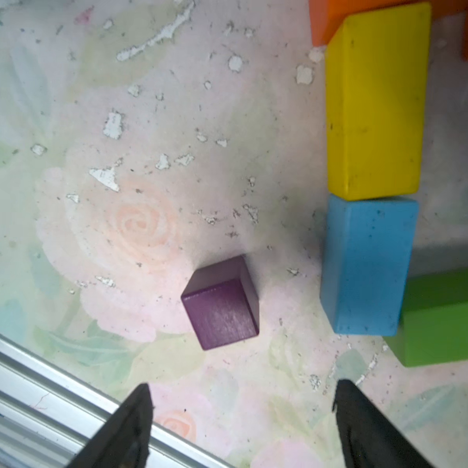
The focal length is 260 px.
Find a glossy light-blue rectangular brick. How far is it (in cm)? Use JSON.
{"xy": [371, 226], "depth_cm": 10.6}
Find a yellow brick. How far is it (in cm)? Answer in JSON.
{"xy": [376, 52], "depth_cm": 9.0}
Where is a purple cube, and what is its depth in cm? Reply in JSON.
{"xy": [220, 299], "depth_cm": 11.8}
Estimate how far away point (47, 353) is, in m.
0.166
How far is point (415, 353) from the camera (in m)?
0.121
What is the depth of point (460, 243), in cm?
13.4
